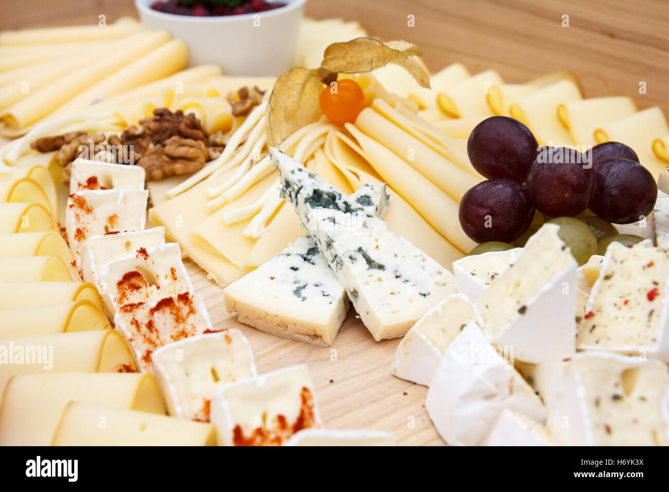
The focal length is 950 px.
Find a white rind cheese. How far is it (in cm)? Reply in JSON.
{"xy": [365, 254], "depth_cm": 35.1}
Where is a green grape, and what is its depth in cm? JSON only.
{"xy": [577, 238], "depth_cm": 33.0}
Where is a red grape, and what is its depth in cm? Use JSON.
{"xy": [502, 148], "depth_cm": 35.1}
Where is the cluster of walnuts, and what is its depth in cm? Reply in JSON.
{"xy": [143, 145], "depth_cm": 44.1}
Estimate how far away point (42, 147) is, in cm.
44.3
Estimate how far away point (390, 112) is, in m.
0.418
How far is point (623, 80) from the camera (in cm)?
46.7
